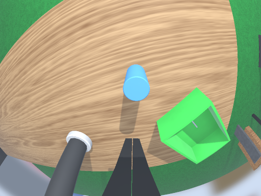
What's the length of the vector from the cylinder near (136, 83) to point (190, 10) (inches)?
Around 7.8 inches, point to point.

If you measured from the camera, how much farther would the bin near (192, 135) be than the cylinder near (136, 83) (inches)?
The bin near (192, 135) sits 6.3 inches further back.

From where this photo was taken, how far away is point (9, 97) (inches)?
It's 11.1 inches away.

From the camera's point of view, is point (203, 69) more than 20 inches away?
Nope.

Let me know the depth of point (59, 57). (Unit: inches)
Point (59, 57) sits about 8.7 inches away.

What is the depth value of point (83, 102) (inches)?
Close to 10.9 inches.

